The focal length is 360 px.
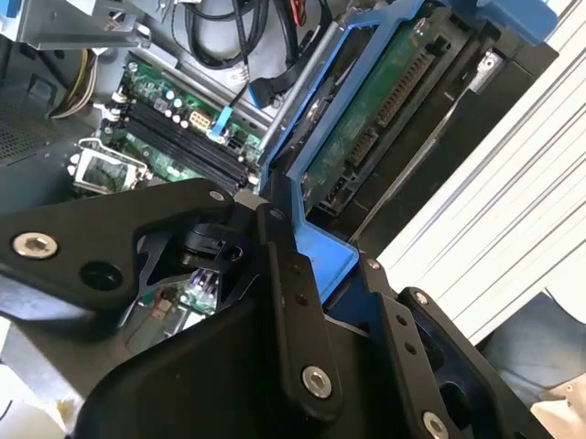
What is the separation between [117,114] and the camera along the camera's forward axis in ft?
1.172

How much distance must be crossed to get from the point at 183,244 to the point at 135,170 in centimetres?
32.1

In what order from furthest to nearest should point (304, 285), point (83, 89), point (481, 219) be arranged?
point (481, 219)
point (83, 89)
point (304, 285)

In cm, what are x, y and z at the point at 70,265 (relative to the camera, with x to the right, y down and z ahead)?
(-4.0, 0.8, 6.5)

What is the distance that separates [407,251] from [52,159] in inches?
15.51

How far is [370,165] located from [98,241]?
10.0 cm

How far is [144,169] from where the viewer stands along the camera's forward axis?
0.390m

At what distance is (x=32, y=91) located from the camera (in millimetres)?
377

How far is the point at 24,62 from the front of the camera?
36.5 cm

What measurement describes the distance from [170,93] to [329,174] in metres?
0.263

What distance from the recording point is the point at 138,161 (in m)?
0.385

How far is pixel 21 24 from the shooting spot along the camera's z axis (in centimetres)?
20.6

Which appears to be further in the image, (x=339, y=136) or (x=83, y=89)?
(x=83, y=89)

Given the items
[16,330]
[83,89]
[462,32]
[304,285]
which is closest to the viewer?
[16,330]

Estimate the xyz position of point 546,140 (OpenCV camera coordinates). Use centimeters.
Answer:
(26.3, -8.2, 37.2)

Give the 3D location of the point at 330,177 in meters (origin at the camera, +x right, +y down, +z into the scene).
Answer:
(0.015, -0.016, 0.145)

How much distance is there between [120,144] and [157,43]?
0.112 m

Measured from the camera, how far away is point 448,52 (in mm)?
123

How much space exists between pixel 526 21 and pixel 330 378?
122 millimetres

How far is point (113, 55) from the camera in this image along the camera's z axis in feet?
1.164

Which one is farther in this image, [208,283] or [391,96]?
[208,283]

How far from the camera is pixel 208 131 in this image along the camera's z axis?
1.196ft

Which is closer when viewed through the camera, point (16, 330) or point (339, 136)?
point (16, 330)
